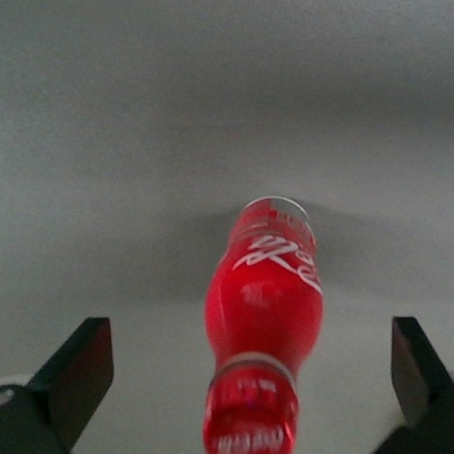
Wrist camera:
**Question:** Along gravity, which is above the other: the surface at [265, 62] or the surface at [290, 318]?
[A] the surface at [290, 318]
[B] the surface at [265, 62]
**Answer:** A

